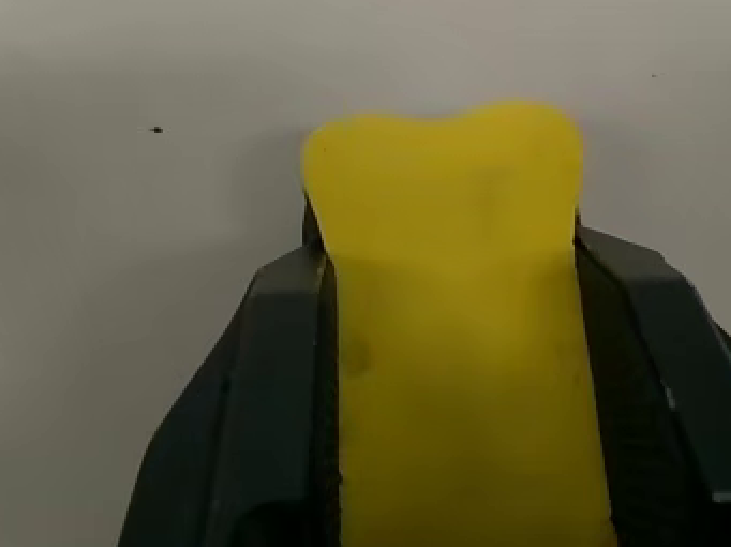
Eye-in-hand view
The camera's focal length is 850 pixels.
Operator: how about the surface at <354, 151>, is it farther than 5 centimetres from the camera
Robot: Yes
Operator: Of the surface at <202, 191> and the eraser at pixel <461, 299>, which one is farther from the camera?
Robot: The surface at <202, 191>
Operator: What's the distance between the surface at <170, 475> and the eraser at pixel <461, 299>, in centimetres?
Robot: Approximately 3.6 centimetres
